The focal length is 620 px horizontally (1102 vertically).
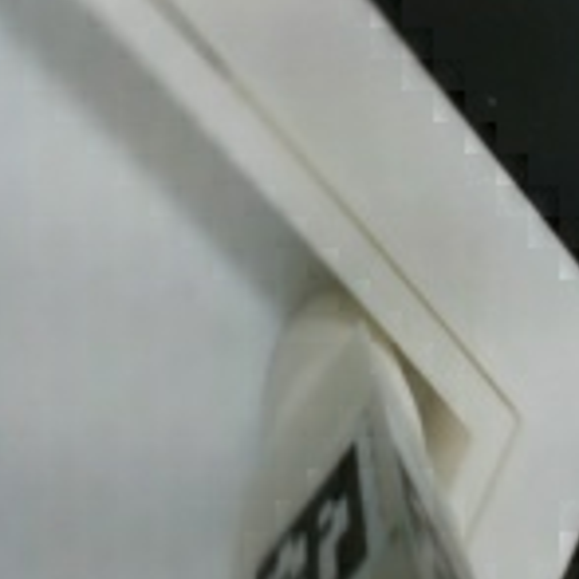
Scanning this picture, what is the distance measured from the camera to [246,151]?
0.382 feet

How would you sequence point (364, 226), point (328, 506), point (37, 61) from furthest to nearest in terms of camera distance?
point (37, 61) → point (364, 226) → point (328, 506)

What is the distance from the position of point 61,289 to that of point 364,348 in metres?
0.072

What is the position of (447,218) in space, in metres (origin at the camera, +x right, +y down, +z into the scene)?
(0.031, -0.008, 0.119)

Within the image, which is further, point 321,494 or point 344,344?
point 344,344

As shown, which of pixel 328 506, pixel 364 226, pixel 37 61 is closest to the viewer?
pixel 328 506

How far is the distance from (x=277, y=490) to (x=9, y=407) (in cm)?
7.5

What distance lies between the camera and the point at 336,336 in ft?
0.418

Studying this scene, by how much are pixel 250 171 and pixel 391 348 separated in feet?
0.117

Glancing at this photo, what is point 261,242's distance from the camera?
0.145 meters

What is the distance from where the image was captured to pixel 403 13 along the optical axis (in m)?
0.142

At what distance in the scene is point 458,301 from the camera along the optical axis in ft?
0.398

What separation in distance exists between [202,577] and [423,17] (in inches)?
3.63

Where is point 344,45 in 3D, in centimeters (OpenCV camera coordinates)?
(1.0, -2.5, 11.4)

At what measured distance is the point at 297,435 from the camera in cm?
11.3

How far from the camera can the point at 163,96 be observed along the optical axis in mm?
140

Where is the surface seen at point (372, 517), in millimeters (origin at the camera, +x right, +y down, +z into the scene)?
(11, 17, 79)

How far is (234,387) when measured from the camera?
14.9 centimetres

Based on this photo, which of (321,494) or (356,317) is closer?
(321,494)

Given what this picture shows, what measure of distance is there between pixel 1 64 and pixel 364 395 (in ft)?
0.293

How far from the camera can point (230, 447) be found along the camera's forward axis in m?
0.150
